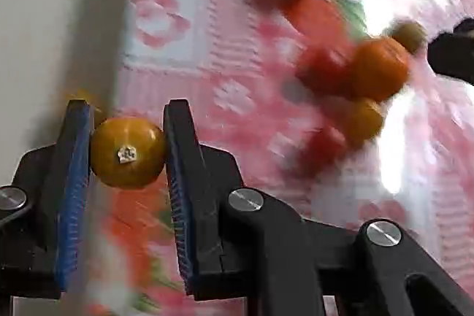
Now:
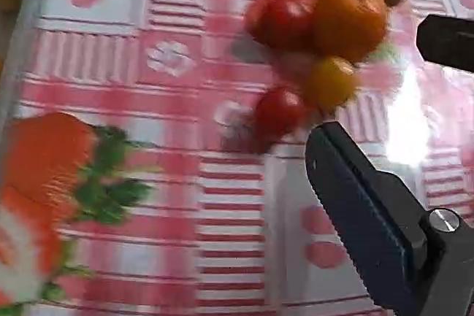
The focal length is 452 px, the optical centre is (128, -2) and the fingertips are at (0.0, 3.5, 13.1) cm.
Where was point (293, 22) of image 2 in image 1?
[335, 69]
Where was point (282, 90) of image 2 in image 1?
[328, 128]
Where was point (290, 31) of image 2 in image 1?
[333, 77]
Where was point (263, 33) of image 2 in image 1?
[308, 77]
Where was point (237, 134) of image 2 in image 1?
[290, 165]
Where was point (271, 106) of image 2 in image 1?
[320, 142]
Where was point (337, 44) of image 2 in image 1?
[372, 89]
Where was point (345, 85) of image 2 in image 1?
[377, 124]
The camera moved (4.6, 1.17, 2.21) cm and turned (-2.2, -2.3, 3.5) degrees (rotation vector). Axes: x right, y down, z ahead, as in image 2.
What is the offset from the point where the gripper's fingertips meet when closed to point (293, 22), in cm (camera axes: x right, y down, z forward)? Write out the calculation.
In image 1: (335, 69)
Lens distortion: too large to triangulate
Depth ≈ 19.5 cm
Right of the camera ≈ 7.5 cm
Down from the camera ≈ 1.1 cm
Offset = (right, down, depth) - fingertips = (7.5, 1.1, 19.5) - (0.0, 3.5, 13.1) = (7.5, -2.4, 6.4) cm
If I closed now, would that point be between the fingertips? no
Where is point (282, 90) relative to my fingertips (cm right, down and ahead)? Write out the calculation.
In image 1: (328, 128)
Lens distortion: too large to triangulate
Depth ≈ 17.1 cm
Right of the camera ≈ 6.2 cm
Down from the camera ≈ 3.7 cm
Offset = (right, down, depth) - fingertips = (6.2, 3.7, 17.1) - (0.0, 3.5, 13.1) = (6.2, 0.2, 4.0) cm
If I closed now, would that point be between the fingertips? no
